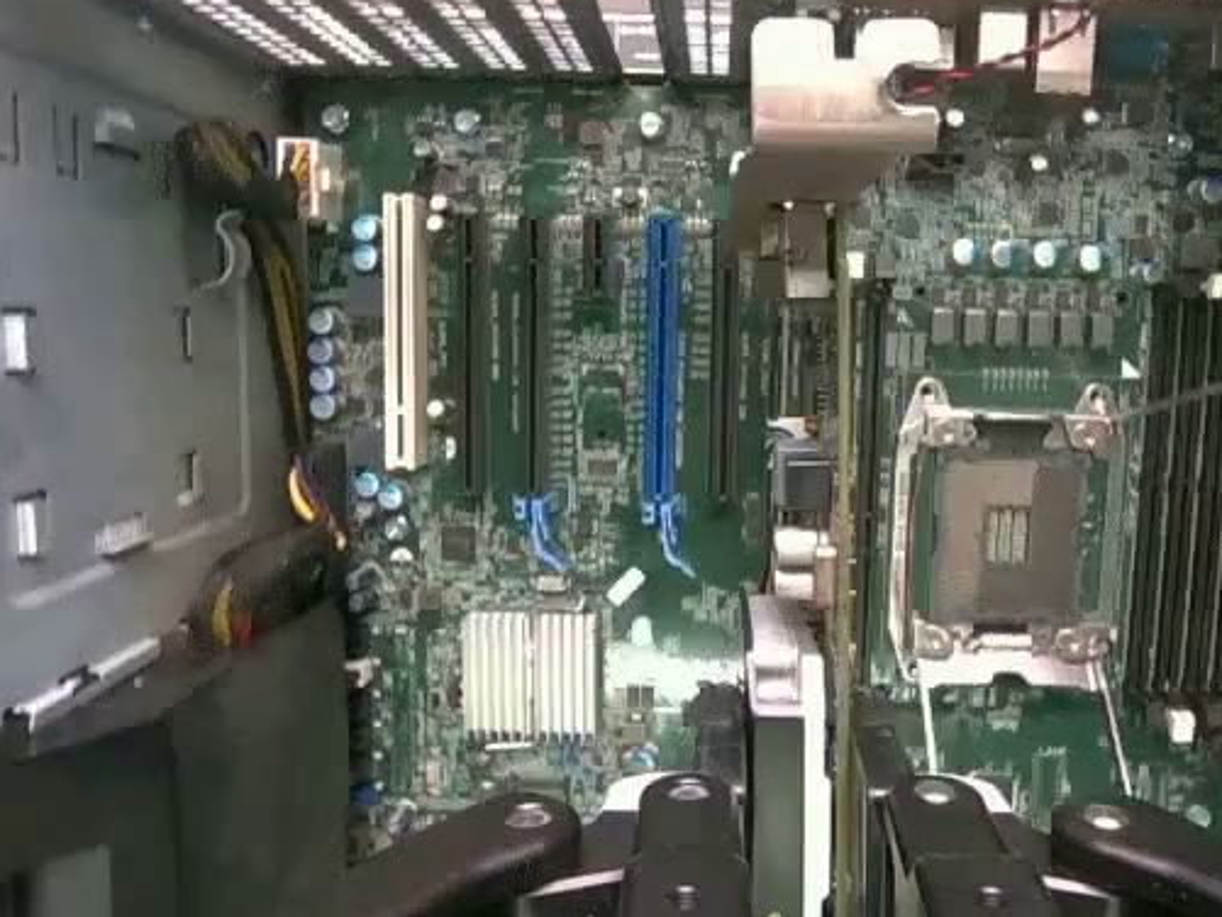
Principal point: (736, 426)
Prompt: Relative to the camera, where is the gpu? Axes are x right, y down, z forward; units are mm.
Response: (7, 47, 132)

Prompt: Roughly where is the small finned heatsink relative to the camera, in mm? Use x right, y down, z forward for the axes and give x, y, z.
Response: (-68, 83, 321)

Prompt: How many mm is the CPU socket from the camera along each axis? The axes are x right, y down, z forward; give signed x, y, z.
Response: (90, 37, 321)

